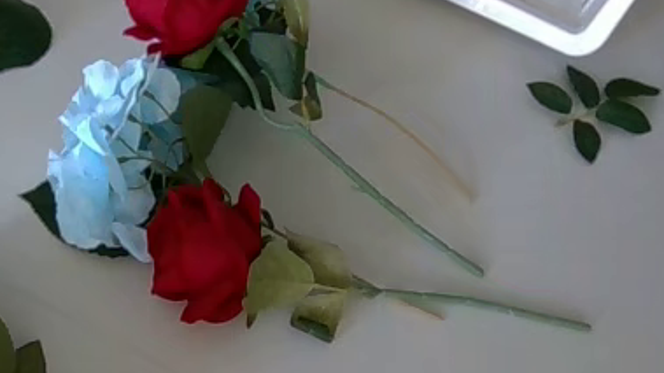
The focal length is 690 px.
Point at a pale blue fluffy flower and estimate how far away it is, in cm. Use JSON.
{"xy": [98, 182], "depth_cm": 39.4}
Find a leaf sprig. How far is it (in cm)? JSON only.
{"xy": [614, 105], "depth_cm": 62.6}
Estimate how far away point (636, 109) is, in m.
0.63
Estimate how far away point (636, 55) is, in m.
0.68
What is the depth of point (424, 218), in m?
0.51
